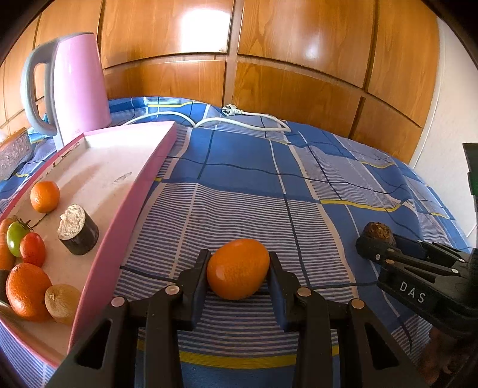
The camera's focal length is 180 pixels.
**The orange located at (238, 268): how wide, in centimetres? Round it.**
4 centimetres

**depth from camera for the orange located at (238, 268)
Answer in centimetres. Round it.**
9 centimetres

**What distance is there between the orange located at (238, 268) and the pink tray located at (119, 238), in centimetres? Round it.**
8 centimetres

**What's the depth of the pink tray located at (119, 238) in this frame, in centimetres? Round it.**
10 centimetres

